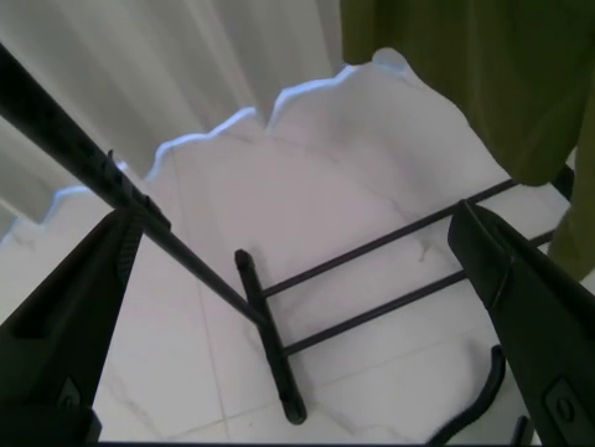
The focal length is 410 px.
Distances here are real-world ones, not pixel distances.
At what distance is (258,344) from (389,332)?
28.0cm

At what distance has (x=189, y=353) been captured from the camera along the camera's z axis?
0.906m

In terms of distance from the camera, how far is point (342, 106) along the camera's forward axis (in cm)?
116.7

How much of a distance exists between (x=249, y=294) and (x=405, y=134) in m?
0.572

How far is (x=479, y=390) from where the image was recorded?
0.755 m

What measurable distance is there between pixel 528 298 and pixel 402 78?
1.122 meters

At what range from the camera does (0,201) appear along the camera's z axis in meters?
1.107

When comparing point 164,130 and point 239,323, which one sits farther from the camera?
point 164,130

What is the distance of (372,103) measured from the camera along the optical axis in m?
1.147

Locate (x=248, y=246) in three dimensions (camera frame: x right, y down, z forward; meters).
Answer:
(-0.124, 0.058, 1.008)

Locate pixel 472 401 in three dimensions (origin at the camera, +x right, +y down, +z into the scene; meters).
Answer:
(0.314, 0.321, 0.748)

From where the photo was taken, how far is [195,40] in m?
0.999

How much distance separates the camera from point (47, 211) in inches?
48.17

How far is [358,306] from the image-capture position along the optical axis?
2.864ft

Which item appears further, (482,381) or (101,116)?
(101,116)

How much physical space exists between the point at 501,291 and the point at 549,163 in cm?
33.5

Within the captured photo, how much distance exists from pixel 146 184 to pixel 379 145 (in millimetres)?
685

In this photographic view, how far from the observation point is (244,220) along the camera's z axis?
3.444ft

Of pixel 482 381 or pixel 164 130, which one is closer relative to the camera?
pixel 482 381

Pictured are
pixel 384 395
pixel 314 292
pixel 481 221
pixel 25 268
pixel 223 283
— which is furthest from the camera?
pixel 25 268

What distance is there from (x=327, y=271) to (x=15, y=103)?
0.716m

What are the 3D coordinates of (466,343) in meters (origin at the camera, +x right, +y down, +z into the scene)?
(0.322, 0.230, 0.797)

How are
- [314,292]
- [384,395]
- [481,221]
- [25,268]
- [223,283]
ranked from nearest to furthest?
[481,221]
[223,283]
[384,395]
[314,292]
[25,268]
